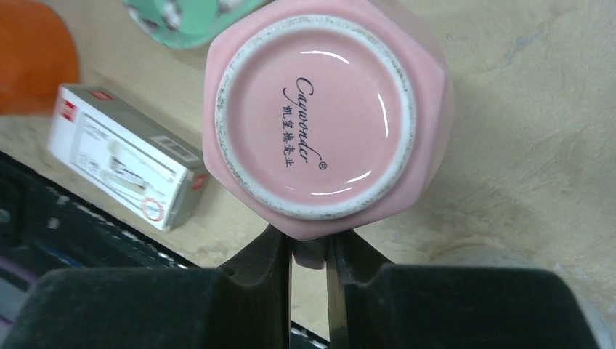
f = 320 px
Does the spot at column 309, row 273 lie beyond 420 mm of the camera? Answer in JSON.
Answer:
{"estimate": false}
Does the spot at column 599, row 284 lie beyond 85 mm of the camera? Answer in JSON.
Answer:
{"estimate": true}
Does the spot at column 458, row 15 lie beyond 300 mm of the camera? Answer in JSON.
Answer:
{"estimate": false}
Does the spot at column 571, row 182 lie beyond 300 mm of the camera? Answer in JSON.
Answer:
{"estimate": false}
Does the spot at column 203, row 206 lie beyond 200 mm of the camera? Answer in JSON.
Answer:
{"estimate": true}
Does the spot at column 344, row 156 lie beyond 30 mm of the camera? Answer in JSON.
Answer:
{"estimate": true}
